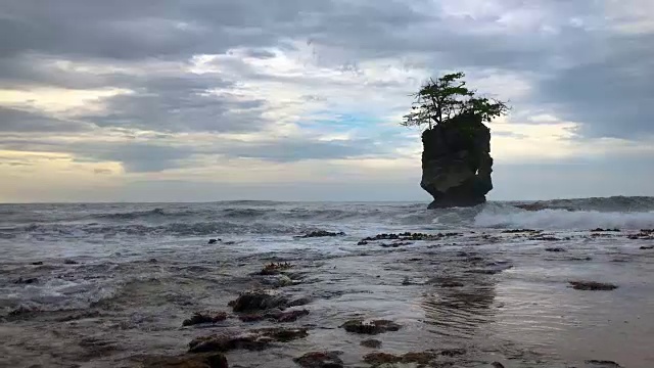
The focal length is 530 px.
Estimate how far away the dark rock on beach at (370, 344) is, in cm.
558.6
